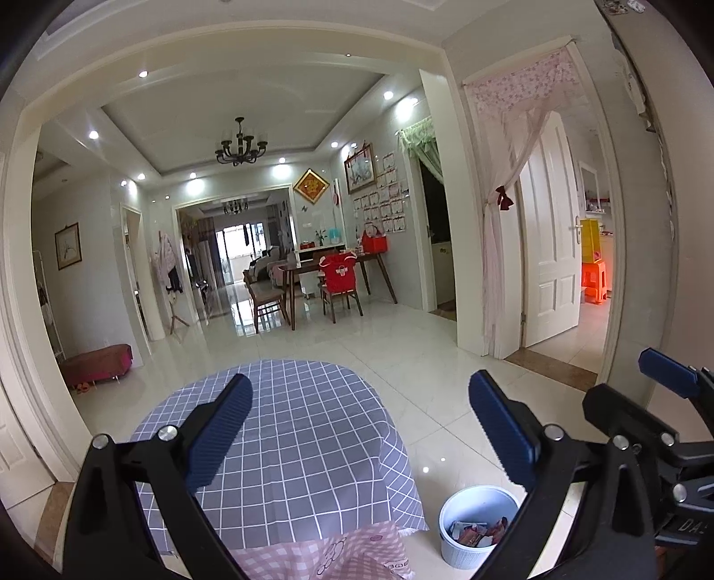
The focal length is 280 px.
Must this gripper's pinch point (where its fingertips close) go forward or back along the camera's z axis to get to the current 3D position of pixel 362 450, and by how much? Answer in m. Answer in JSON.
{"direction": "forward", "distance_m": 0.243}

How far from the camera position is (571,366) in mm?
1439

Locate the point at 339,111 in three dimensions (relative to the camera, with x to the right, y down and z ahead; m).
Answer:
(-0.249, -2.326, 2.860)

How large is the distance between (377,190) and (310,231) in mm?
1706

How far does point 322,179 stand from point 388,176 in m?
1.925

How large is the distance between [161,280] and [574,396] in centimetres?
503.2

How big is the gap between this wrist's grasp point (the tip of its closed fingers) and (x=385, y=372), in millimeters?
1886

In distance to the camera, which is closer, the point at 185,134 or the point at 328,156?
the point at 185,134

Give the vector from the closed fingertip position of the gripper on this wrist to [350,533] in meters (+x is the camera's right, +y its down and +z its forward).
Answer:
(-0.011, 0.274, 0.129)

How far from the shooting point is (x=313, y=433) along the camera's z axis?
16.72 inches

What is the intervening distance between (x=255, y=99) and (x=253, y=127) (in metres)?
0.742

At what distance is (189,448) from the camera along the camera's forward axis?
0.214 feet

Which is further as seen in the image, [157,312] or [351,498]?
[157,312]

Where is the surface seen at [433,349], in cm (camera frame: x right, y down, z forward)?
(60.3, 42.5, 217.9)

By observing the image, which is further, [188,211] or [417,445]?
[188,211]

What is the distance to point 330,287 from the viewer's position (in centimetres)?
312.9

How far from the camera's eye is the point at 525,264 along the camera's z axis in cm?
170.5

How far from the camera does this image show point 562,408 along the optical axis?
1115 mm

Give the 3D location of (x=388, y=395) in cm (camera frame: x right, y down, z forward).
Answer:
(17.6, 61.4, 163.2)

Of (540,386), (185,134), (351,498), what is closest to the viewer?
(351,498)

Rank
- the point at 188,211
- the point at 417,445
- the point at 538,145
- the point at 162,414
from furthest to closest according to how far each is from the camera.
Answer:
the point at 188,211, the point at 538,145, the point at 417,445, the point at 162,414

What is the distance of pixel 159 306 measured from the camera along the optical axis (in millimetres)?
3508

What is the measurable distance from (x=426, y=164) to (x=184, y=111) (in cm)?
257.7

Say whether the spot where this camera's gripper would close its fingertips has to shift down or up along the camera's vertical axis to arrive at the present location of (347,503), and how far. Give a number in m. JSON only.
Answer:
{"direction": "down", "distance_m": 0.233}

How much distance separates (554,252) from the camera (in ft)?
5.690

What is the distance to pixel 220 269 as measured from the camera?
4862 millimetres

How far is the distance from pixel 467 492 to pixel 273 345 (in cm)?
243.5
